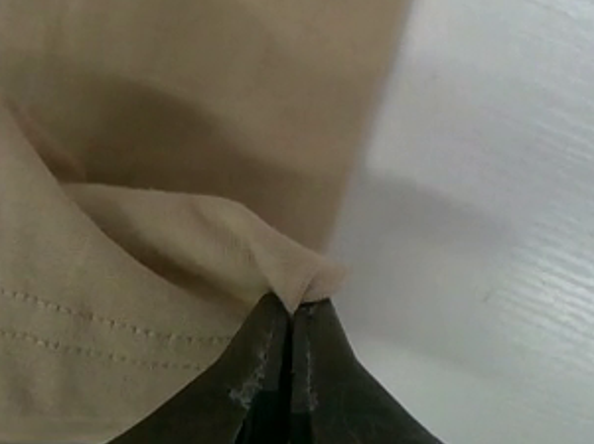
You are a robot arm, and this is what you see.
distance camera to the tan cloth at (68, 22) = 0.203 m.
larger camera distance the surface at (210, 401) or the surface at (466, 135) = The surface at (466, 135).
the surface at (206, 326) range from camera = 0.154 m.
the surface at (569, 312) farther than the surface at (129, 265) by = 0.062 m.
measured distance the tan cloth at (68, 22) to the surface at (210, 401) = 0.142 m.
